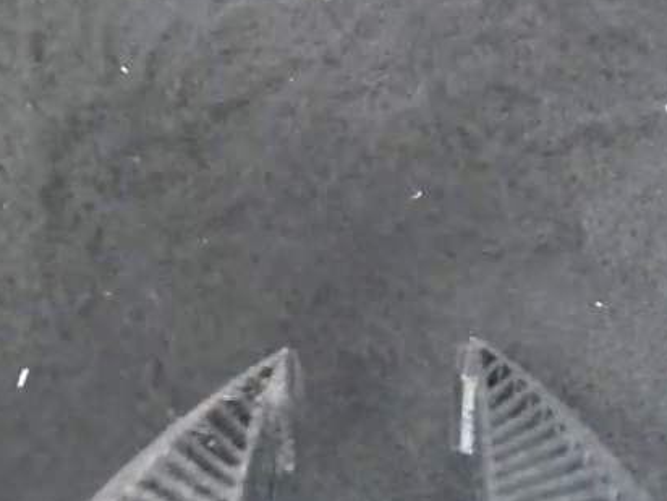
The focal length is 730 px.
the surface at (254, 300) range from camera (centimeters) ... 13.3
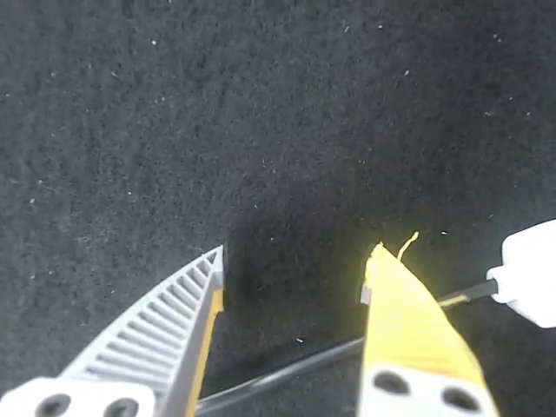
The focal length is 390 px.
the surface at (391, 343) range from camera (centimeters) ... 8.8
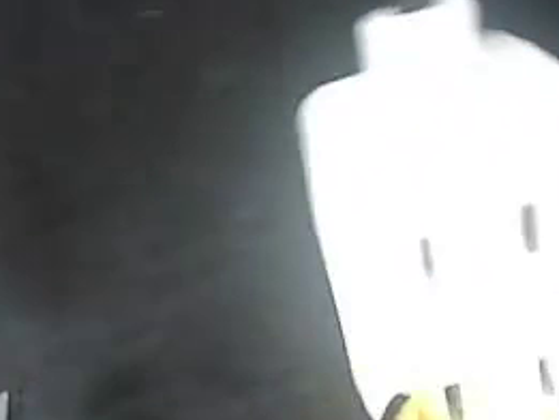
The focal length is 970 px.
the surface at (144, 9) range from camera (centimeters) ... 11.8
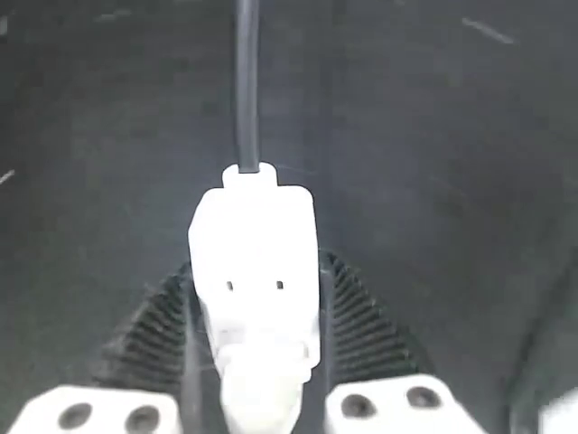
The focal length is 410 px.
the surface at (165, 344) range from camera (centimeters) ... 9.0
